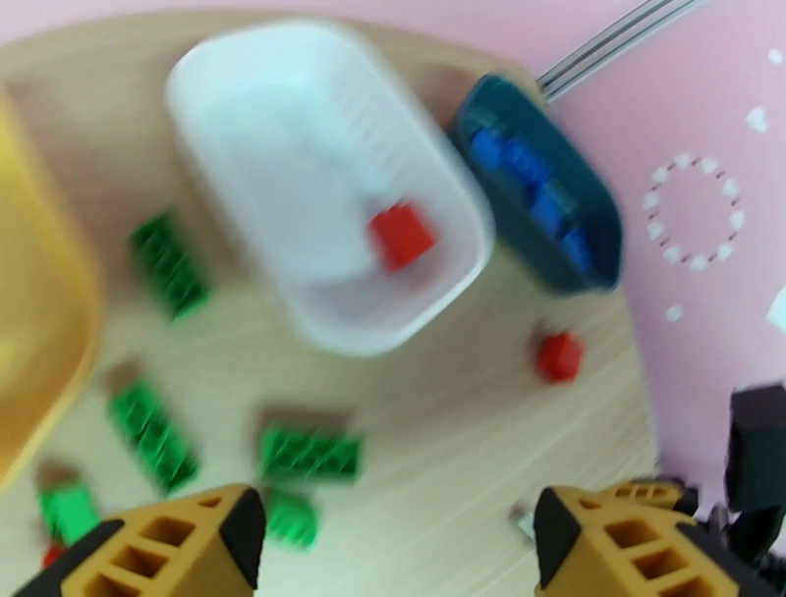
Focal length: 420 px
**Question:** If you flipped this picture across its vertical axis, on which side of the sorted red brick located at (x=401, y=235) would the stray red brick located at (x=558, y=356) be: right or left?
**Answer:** left

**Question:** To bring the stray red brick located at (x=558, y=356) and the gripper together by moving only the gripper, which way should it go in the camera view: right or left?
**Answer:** right

